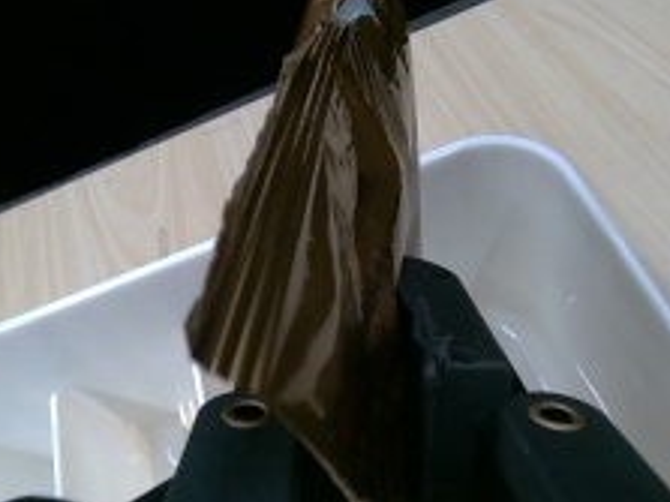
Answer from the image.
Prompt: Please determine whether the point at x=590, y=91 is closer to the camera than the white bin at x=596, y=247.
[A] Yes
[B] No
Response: B

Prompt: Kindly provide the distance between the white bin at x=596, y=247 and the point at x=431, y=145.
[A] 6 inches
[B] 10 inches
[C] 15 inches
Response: A

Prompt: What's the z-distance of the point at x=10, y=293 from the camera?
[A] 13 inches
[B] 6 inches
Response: A

